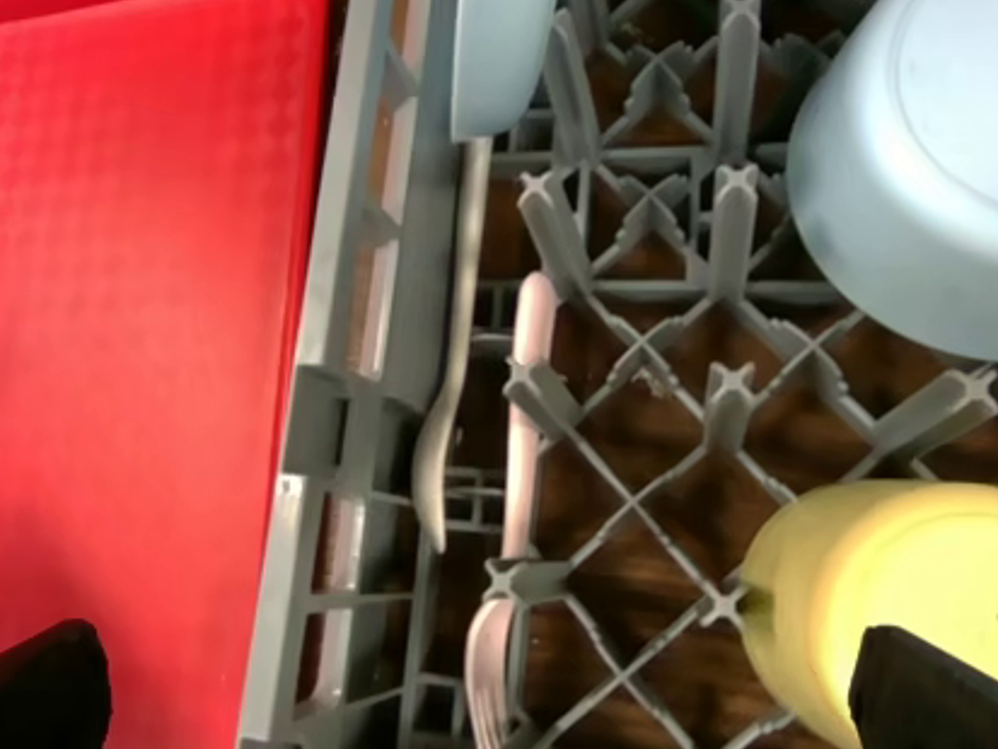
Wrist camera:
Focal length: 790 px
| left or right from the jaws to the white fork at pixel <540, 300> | right |
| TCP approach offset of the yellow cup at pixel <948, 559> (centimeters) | 4.3 |
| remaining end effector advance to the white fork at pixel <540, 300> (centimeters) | 17.1 |
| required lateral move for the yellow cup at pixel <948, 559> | right |
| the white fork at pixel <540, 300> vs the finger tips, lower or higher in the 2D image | higher |
